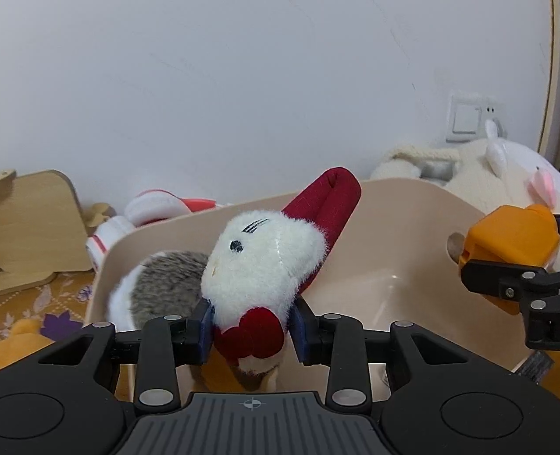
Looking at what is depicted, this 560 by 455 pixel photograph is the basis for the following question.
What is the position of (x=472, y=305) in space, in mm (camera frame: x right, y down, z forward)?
(183, 72, 266)

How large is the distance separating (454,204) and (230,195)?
0.971 feet

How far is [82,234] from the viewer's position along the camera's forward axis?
333mm

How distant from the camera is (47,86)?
297 mm

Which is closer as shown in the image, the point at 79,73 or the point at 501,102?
the point at 79,73

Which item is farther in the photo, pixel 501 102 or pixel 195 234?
pixel 501 102

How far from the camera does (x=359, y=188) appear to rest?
0.543 ft

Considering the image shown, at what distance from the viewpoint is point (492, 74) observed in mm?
509

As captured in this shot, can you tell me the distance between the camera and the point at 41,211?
0.309 m

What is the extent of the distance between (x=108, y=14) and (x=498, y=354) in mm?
532

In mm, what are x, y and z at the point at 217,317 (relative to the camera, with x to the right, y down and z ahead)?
(-25, 37, 131)

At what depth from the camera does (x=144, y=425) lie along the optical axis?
0.050m

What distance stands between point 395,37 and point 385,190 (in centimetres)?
28.2

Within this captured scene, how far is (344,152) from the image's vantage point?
486 millimetres

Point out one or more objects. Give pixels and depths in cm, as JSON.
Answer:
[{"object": "bottle", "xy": [508, 240], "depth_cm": 14.6}, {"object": "orange plush", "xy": [4, 349], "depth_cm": 14.2}, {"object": "beige bin", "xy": [394, 240], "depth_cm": 33.7}, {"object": "white plush toy", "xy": [263, 262], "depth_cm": 13.1}, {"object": "wooden stand", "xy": [13, 231], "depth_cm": 31.7}]

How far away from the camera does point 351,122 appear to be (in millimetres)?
464

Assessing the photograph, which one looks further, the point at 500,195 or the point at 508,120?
the point at 508,120

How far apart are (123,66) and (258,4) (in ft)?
0.595
